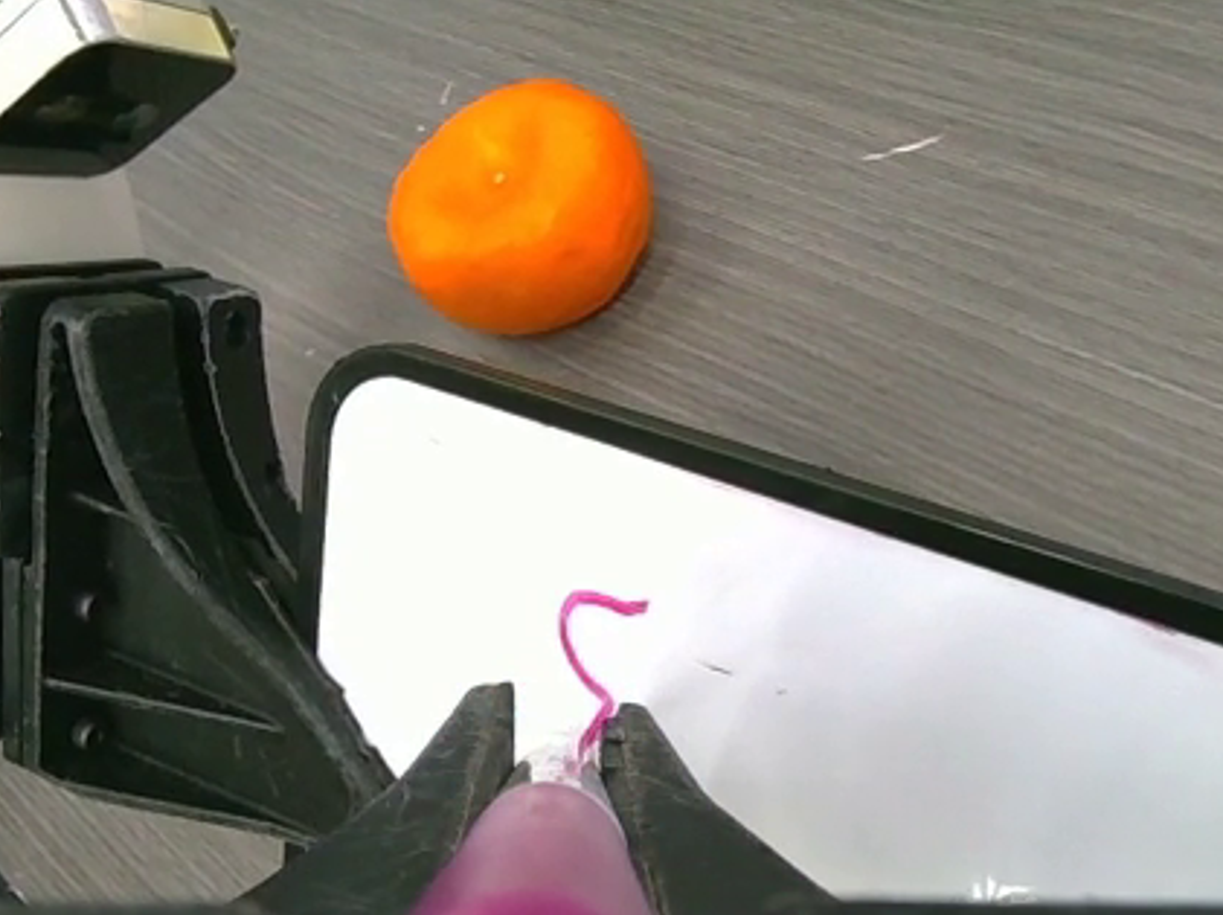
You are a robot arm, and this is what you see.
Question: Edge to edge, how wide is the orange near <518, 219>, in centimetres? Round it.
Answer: 8 centimetres

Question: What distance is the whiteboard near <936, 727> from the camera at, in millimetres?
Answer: 168 millimetres

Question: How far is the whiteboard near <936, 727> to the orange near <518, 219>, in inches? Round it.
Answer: 9 inches

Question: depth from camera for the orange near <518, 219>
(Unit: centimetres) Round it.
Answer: 34 centimetres

